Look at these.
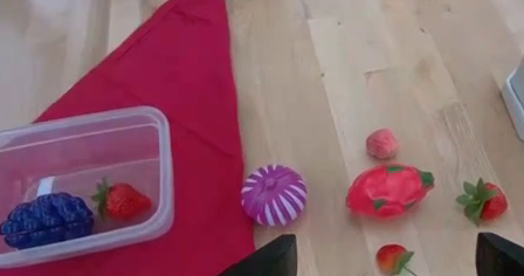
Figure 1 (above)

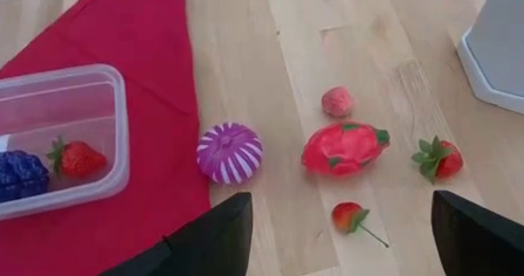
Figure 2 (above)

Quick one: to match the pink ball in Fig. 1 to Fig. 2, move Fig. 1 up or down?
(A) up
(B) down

A

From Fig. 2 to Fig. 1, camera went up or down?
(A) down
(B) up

B

